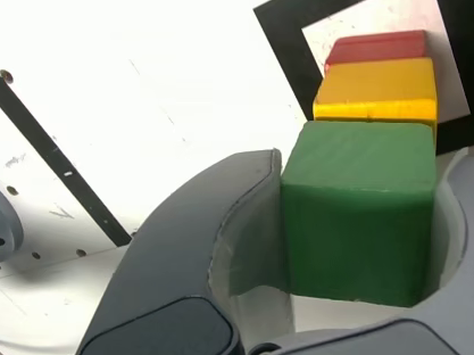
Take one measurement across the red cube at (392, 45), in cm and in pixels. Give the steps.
Physical span ≈ 4.2 cm
Edges: (329, 54), (427, 41)
Span in the image = √((427 - 329)² + (54 - 41)²) = 99 px
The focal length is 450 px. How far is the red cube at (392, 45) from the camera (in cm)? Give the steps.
Distance = focal length · physical span / span in the image = 450 · 4.2 / 99 = 19.1 cm
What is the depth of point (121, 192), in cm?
31.0
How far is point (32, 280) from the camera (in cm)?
40.4
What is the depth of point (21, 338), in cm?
47.7
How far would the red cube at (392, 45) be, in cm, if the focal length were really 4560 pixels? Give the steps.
Distance = focal length · physical span / span in the image = 4560 · 4.2 / 99 = 193.5 cm
